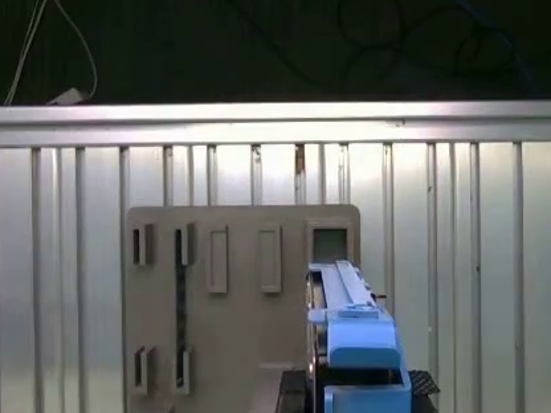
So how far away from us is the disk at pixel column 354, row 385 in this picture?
~128 millimeters
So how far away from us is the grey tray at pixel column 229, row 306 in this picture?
~475 millimeters
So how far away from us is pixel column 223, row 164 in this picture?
~482 millimeters
